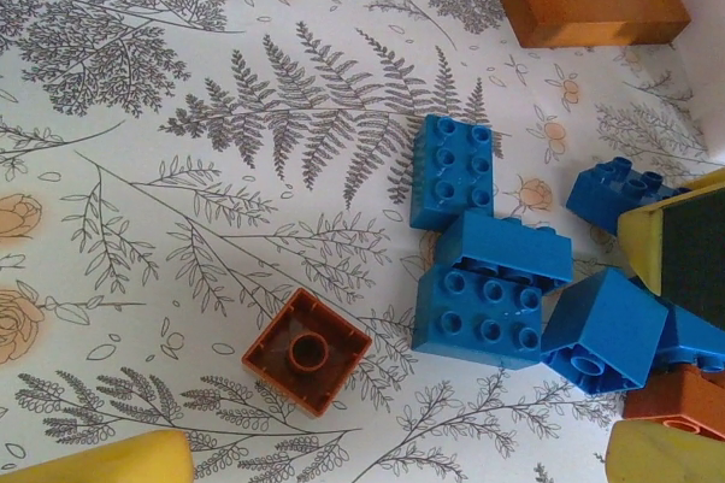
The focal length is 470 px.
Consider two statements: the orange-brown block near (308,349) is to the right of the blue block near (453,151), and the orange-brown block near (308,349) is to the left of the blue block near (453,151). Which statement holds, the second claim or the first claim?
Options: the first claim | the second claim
the second claim

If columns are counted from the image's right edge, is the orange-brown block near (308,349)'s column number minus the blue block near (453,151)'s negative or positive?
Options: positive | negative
positive

